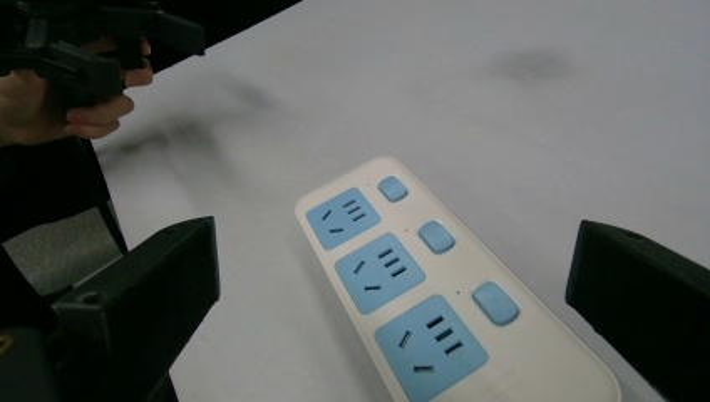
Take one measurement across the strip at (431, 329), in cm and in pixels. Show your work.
True size ≈ 7.0 cm
Edges: (383, 379), (498, 262)
Apparent size = √((498 − 383)² + (379 − 262)²) = 164 px
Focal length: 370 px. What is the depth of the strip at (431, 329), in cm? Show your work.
Distance from the camera = focal length × true size / apparent size = 370 × 7.0 / 164 = 15.8 cm
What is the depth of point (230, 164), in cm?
31.9
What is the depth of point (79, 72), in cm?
23.1
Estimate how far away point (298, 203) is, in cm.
22.0
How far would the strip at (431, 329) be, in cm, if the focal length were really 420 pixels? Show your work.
Distance from the camera = focal length × true size / apparent size = 420 × 7.0 / 164 = 17.9 cm
